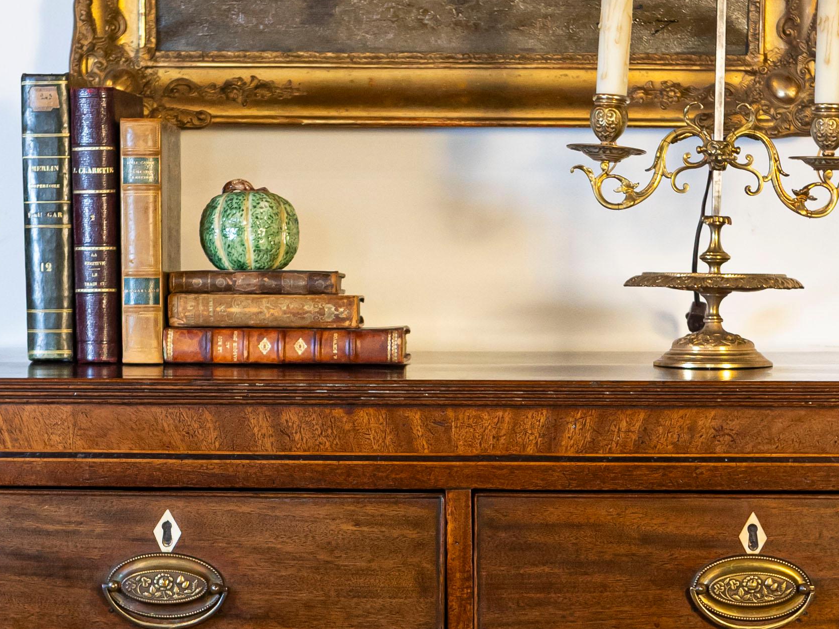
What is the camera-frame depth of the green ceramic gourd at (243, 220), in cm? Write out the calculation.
Edge pixels: (199, 225), (299, 225)
Physical size across the view: about 11.8 cm
Apparent size = 299 - 199 = 100 px
Focal length: about 1900 px
Distance from the camera = focal length * physical size / apparent size = 1900 * 11.8 / 100 = 224.2 cm
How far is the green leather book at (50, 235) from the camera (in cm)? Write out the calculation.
Edge pixels: (43, 73), (52, 358)
Physical size across the view: about 32.7 cm
Apparent size = sqrt((52 - 43)^2 + (358 - 73)^2) = 285 px
Distance from the camera = focal length * physical size / apparent size = 1900 * 32.7 / 285 = 218.0 cm
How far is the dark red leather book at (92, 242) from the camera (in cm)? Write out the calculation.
Edge pixels: (92, 86), (99, 361)
Physical size across the view: about 31.4 cm
Apparent size = sqrt((99 - 92)^2 + (361 - 86)^2) = 275 px
Distance from the camera = focal length * physical size / apparent size = 1900 * 31.4 / 275 = 216.9 cm
